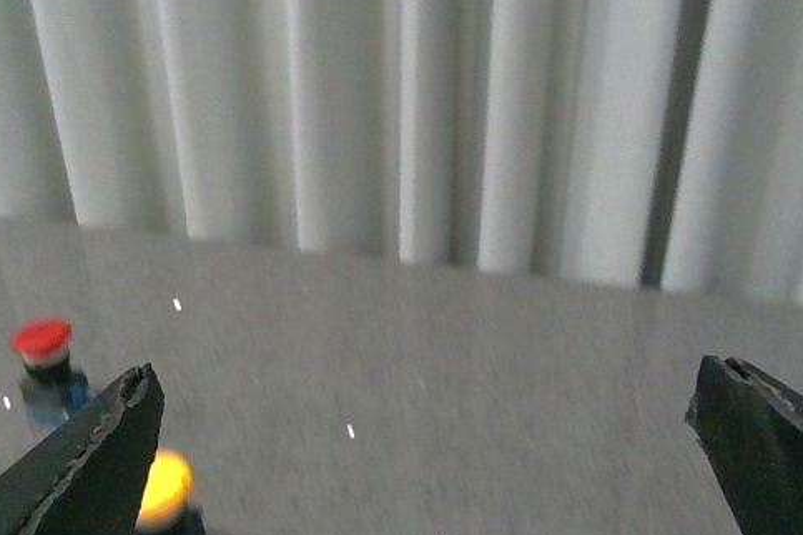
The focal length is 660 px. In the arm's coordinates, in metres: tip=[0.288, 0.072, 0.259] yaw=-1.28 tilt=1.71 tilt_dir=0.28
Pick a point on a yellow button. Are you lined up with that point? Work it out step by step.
Yellow button: pixel (167, 534)
Where the gripper would land if lowered straight down: below the image
Error right in the image ≈ -0.102 m
Error up in the image ≈ 0.144 m
Image right, in the arm's axes = (cos(yaw), sin(yaw)) = (cos(-1.28), sin(-1.28)) = (0.287, -0.958)
Image up, in the arm's axes = (-sin(yaw), cos(yaw)) = (0.958, 0.287)
Move = error right × image right + error up × image up = -0.102 × (0.287, -0.958) + 0.144 × (0.958, 0.287) = (0.109, 0.139) m
Goal = tip + move = (0.288, 0.072) + (0.109, 0.139) = (0.397, 0.211) m
Distance to move = √(0.109² + 0.139²) = 0.177 m
Lined up (within 0.02 m)? 0.177 ≥ 0.02, so no
